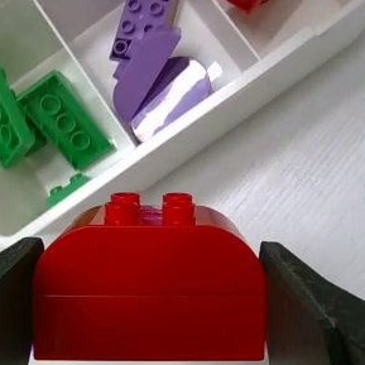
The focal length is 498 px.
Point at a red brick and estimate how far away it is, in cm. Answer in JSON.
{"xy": [149, 292], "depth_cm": 13.3}
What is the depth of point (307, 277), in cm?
11.2
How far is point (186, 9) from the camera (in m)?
0.355
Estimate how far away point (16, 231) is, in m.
0.282
